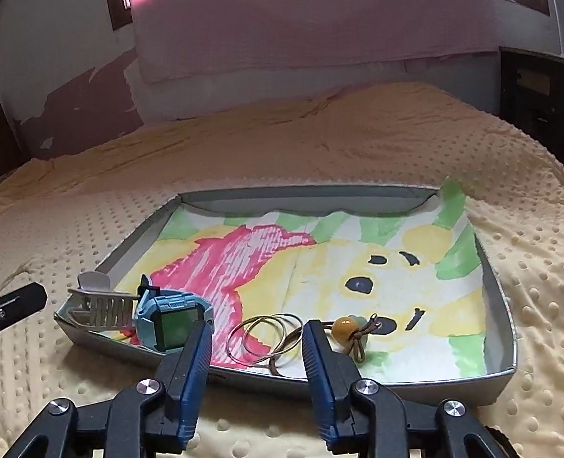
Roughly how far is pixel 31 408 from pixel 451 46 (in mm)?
1252

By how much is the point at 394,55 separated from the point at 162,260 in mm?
960

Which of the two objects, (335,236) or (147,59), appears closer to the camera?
(335,236)

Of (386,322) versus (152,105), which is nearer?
(386,322)

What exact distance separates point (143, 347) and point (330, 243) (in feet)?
0.638

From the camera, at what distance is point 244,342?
20.3 centimetres

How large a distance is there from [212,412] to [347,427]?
0.118m

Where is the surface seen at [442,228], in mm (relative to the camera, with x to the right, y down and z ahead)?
(160, -3, 274)

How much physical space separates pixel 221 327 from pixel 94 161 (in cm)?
103.0

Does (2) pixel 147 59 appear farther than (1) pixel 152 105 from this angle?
No

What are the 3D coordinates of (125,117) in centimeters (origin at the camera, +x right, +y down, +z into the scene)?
(-64.8, -48.5, 110.6)

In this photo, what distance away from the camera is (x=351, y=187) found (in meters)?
0.343

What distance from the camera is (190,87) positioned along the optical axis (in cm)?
101.5

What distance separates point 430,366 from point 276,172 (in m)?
0.506

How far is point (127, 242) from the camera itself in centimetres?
30.6

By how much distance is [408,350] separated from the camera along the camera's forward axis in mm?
176

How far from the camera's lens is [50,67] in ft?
3.154

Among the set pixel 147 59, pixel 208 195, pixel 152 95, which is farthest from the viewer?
pixel 152 95

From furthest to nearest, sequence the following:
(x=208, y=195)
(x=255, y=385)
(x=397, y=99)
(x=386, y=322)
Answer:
1. (x=397, y=99)
2. (x=208, y=195)
3. (x=386, y=322)
4. (x=255, y=385)

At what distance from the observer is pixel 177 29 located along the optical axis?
2.884 ft

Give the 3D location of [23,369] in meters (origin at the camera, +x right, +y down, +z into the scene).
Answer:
(-0.238, 0.127, 0.182)

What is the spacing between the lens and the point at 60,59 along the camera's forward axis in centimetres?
94.5

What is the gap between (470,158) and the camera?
42.6 centimetres
